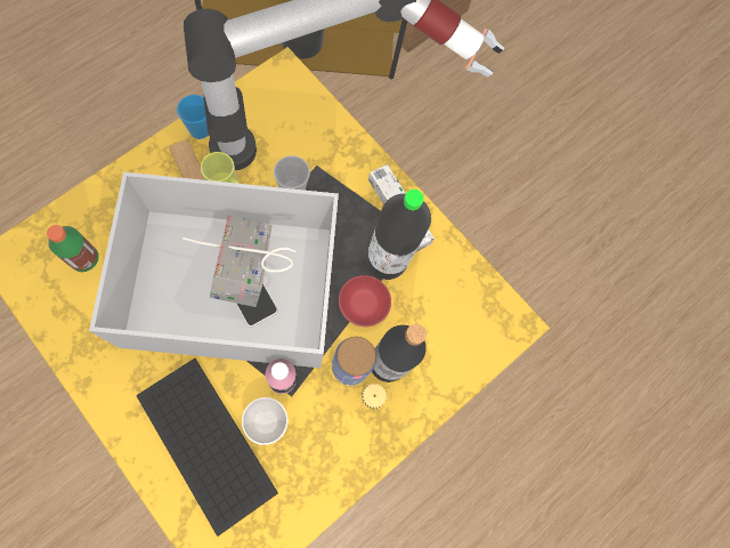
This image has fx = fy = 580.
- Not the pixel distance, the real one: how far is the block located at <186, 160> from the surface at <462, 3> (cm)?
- 157.6cm.
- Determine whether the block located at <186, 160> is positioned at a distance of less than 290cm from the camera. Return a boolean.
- True
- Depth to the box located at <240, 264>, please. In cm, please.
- 106.8cm.
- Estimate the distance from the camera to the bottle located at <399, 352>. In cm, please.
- 94.5cm.
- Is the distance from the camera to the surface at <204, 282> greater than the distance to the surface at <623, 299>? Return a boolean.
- False
